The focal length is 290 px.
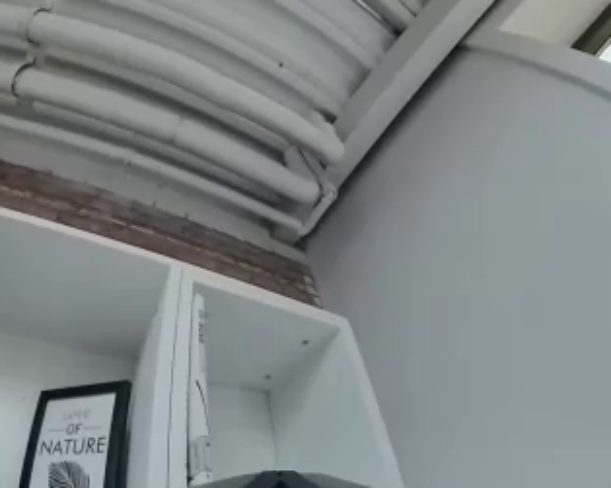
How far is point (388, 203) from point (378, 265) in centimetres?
23.2

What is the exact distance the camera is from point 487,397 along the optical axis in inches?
20.75

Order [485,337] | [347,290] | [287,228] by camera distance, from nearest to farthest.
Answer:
[485,337], [347,290], [287,228]

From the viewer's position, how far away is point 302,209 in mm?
1098

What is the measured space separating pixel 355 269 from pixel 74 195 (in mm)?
946

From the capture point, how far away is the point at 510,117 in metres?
0.77

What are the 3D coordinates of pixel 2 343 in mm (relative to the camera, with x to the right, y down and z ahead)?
(-473, 123, 305)

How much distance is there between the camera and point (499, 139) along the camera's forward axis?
776 mm

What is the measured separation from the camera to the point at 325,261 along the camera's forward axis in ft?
3.94

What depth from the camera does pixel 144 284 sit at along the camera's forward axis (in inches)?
13.83

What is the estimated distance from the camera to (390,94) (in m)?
1.06

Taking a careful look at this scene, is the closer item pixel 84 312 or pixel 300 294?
pixel 84 312

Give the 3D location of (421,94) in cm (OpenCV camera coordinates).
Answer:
(44.5, -59.2, 111.8)

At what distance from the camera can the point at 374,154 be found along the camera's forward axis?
1.21m

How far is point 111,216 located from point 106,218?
24mm

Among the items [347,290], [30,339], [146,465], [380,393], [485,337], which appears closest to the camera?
[146,465]

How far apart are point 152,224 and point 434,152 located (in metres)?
0.93

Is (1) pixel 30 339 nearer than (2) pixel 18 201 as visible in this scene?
Yes

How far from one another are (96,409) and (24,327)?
0.650ft

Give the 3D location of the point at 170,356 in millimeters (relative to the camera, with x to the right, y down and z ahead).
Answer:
(-130, 104, 248)

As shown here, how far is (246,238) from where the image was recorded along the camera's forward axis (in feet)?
3.71

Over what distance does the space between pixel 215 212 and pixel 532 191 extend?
3.342ft
